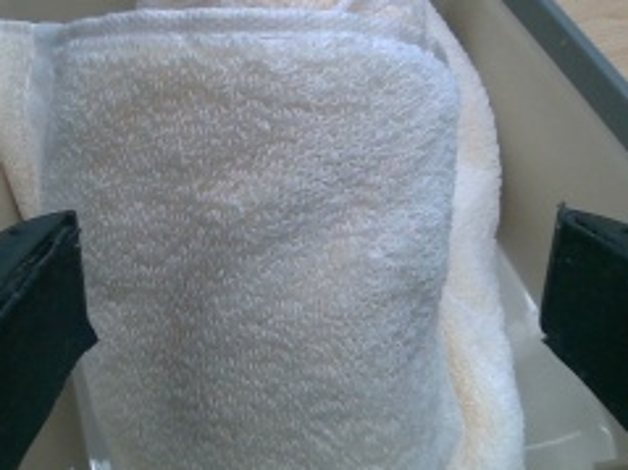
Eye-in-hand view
- Would you say the cream towel at column 487, row 416 sits under 4in away from the camera? Write 1 for yes and 0 for no.
- 0
- Would you say the folded white terry towel at column 264, row 274 sits under 6in away from the camera? Write 1 for yes and 0 for no.
- 1
- Would you say point column 132, row 43 sits under 5in away from the camera? Write 1 for yes and 0 for no.
- 1
- Would you say point column 505, row 108 sits under 4.2in away from the camera? Write 1 for yes and 0 for no.
- 0
- Would you say point column 59, row 355 sits under 5in away from the camera? Write 1 for yes and 0 for no.
- 1
